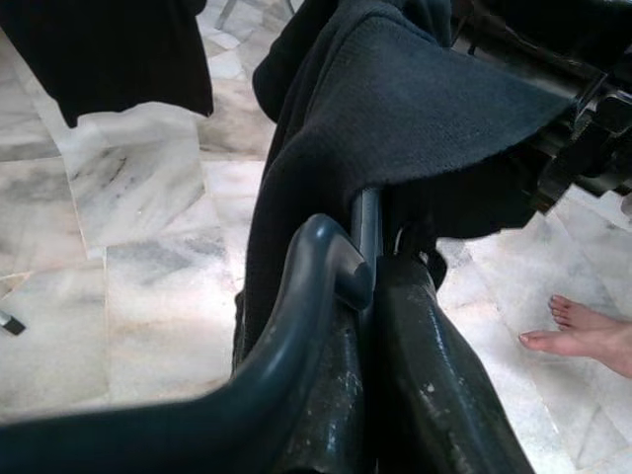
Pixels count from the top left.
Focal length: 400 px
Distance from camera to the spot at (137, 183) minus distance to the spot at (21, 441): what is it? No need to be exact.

The spot at (137, 183) is 997mm farther back.

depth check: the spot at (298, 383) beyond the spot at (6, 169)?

nope

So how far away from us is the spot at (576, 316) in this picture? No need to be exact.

Estimated at 954mm.

